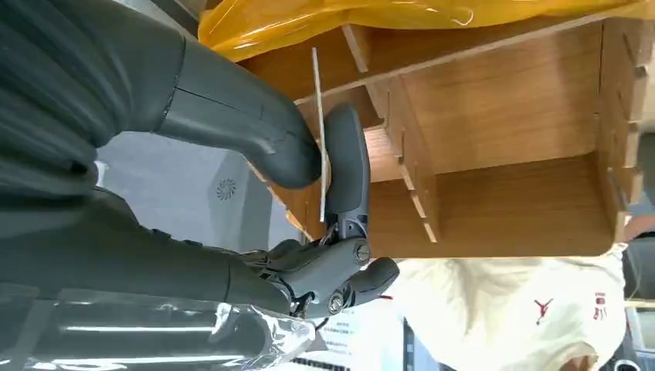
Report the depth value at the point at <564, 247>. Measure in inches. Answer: Roughly 7.6 inches.
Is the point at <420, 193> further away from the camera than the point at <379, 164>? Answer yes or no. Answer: no
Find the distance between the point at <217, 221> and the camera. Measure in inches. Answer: About 52.0 inches from the camera.
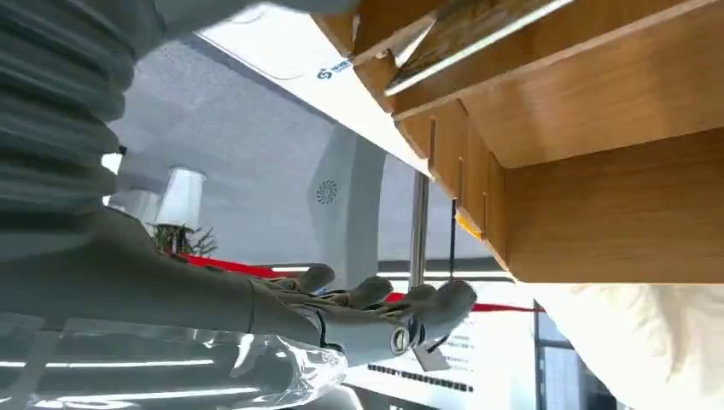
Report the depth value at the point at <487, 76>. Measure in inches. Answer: Roughly 4.5 inches.
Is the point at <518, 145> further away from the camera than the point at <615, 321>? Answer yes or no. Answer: no
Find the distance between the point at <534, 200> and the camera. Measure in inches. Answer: About 7.6 inches from the camera.
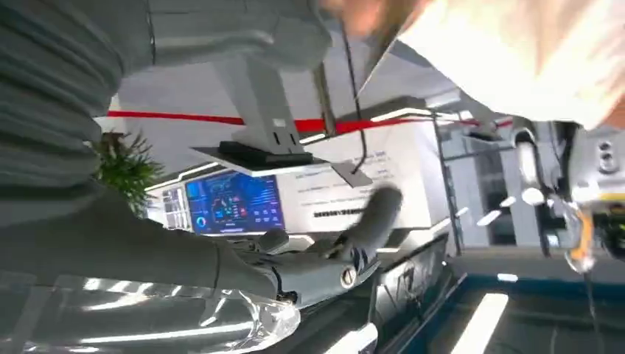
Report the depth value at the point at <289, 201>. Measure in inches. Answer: Roughly 233.7 inches.
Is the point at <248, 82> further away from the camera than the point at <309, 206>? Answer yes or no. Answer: no
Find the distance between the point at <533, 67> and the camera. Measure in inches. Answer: About 21.0 inches from the camera.
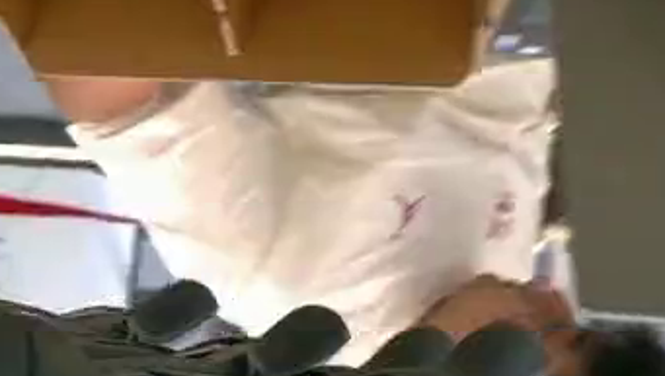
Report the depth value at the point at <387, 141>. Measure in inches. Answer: Roughly 34.2 inches.
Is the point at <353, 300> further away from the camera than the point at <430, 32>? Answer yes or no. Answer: yes
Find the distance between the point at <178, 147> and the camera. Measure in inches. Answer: About 31.9 inches from the camera.
